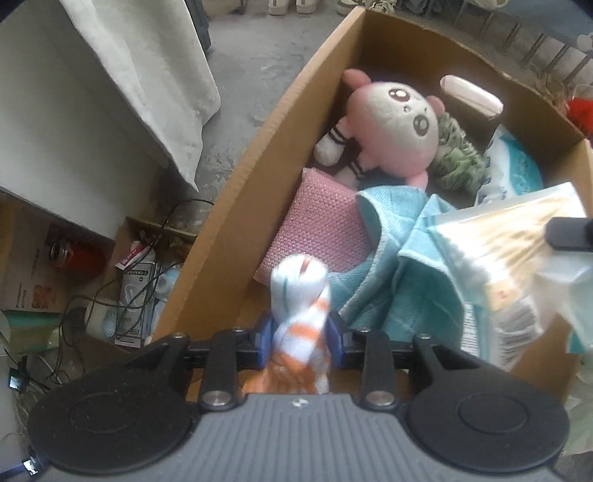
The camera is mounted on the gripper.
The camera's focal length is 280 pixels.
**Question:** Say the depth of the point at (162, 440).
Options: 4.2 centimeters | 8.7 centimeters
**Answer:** 4.2 centimeters

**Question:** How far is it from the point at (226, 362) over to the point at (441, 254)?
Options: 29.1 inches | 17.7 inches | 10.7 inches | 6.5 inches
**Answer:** 6.5 inches

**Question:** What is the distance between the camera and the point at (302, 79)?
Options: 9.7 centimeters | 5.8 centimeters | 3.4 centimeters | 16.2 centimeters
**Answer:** 16.2 centimeters

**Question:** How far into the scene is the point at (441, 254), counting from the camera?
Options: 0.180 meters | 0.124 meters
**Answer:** 0.180 meters

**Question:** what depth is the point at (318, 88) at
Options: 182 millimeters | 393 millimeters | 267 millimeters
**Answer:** 182 millimeters

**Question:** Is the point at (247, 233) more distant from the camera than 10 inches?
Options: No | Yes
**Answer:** No

